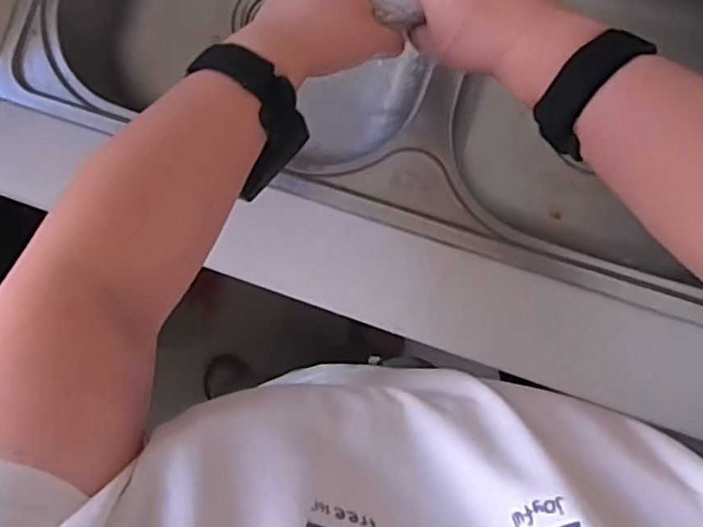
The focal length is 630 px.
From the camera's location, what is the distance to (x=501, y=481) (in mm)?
248

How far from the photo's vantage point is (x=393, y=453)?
0.269m

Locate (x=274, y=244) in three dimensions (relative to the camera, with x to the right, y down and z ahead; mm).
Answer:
(-69, -18, 545)

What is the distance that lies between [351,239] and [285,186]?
0.073m

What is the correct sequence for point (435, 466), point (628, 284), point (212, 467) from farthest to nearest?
point (628, 284) > point (435, 466) > point (212, 467)

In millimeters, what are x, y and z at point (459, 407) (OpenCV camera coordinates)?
(46, 62, 288)

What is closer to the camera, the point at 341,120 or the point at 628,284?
the point at 628,284

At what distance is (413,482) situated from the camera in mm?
259

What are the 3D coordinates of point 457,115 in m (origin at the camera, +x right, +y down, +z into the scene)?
(0.107, -0.155, 0.647)

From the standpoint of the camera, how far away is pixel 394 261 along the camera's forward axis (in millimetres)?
547

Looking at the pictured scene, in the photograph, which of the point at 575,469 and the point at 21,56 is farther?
the point at 21,56

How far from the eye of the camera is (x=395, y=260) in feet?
1.792

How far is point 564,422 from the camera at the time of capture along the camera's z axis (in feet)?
0.945

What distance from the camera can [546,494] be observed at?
236mm

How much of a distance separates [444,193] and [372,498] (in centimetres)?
33.8

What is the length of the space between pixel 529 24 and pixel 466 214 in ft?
0.666

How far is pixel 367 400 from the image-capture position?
29.2 centimetres

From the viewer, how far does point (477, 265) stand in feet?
1.801

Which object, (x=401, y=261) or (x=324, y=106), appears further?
(x=324, y=106)

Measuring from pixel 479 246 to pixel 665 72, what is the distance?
240 millimetres

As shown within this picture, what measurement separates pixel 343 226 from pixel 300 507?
34.3cm

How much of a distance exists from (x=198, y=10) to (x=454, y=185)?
1.275 ft

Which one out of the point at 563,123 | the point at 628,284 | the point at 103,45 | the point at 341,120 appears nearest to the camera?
the point at 563,123
